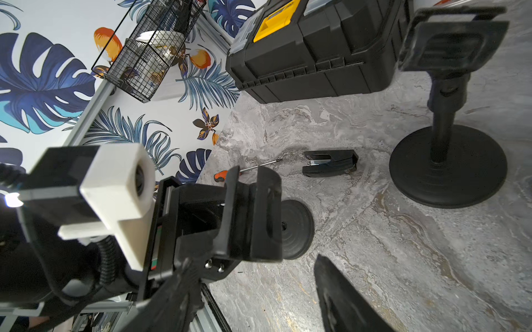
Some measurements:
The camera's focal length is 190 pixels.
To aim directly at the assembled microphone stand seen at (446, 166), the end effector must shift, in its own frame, down.
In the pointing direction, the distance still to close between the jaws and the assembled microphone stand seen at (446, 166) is 6.2 inches.
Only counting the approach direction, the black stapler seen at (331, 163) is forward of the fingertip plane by 10.0 inches.
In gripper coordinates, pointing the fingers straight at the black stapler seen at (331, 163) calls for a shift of 5.4 inches right and 2.8 inches down.
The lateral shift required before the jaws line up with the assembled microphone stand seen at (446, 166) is 9.7 inches right.
